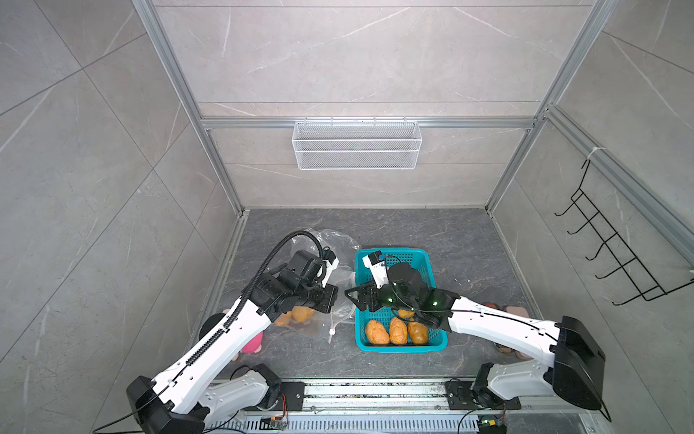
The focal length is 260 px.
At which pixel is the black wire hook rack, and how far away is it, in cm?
(583, 203), 78.8 cm
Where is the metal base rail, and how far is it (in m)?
(328, 407), 0.743 m
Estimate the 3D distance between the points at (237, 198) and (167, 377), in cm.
92.4
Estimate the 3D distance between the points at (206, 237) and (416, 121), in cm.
88.7
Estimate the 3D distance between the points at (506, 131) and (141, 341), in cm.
134.4
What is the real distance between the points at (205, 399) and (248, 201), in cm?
89.8
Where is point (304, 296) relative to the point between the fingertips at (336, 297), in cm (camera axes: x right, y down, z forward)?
-6.1, -4.1, -15.5
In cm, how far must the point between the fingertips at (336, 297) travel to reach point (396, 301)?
17.6
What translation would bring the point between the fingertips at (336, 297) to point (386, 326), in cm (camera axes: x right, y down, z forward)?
15.2, 11.8, 9.7
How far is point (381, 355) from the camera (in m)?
0.828
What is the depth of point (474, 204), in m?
1.278
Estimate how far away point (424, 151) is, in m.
1.053
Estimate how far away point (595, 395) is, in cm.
41.1
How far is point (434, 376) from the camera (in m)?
0.793
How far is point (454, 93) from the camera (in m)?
0.877
